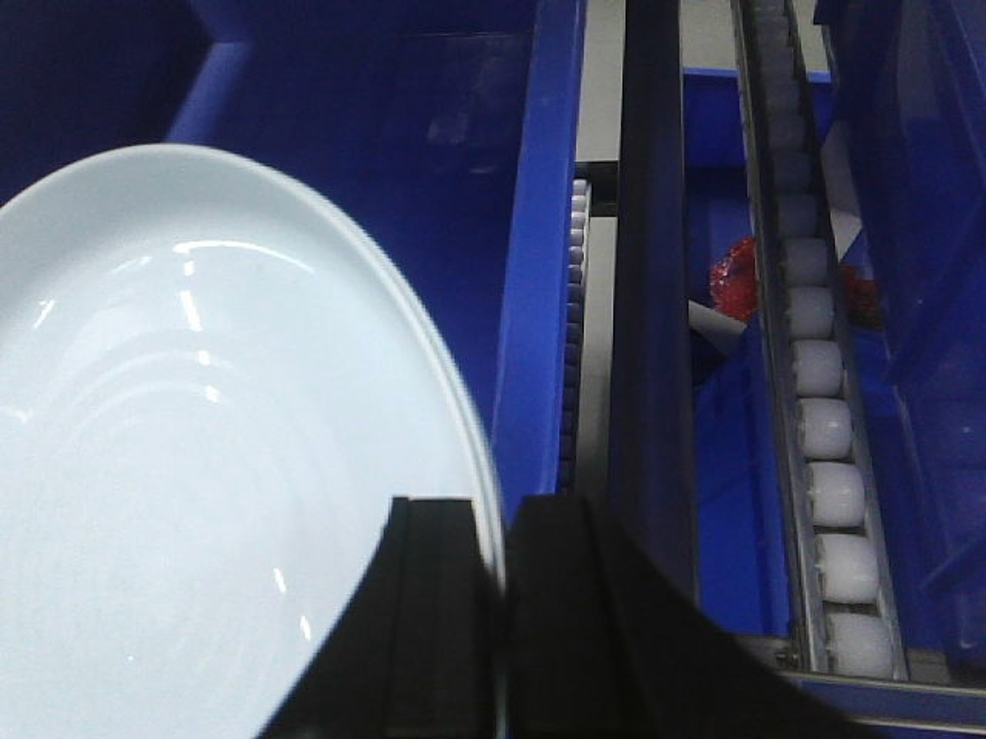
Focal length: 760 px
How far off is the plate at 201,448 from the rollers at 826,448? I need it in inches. It comes to 12.7 in.
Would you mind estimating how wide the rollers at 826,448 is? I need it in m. About 0.025 m, judging by the image.
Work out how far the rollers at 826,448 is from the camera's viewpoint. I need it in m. The rollers at 826,448 sits about 0.390 m away.
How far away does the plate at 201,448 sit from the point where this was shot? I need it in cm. I'd say 17.0 cm.
